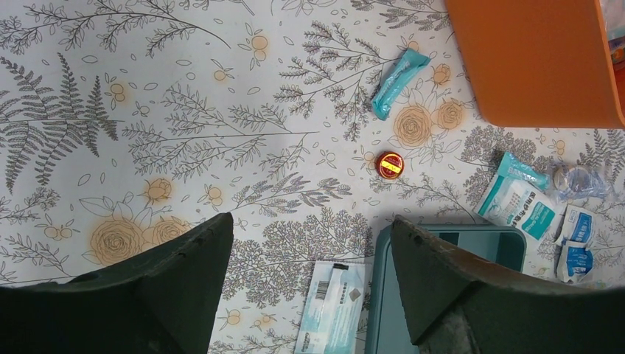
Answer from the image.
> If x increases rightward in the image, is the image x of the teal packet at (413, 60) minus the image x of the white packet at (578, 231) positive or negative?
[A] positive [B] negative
B
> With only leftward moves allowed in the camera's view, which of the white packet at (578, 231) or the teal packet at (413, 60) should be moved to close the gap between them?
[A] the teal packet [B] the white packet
B
